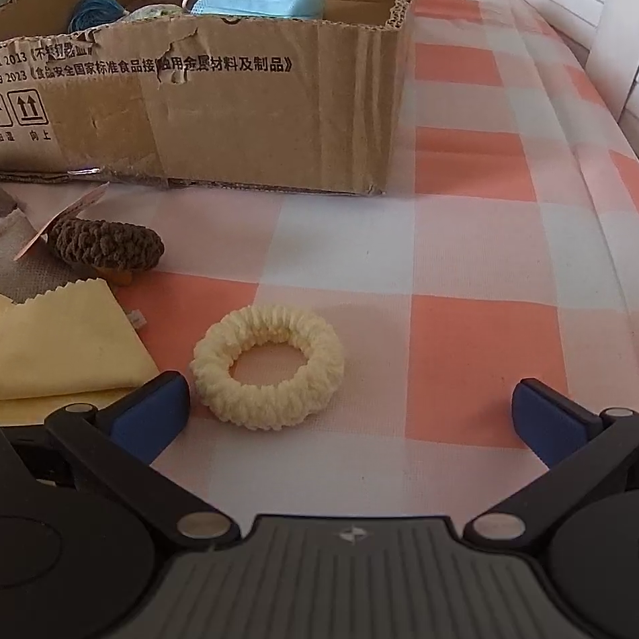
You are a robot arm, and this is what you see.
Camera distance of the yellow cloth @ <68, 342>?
around 0.136 m
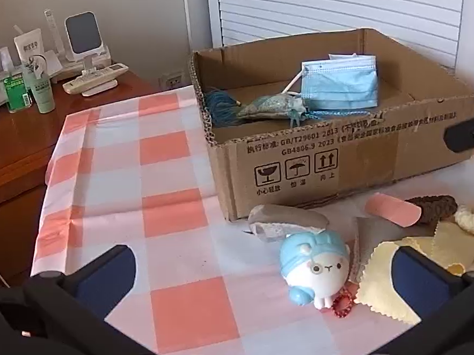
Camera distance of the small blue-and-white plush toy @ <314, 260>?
around 0.243 m
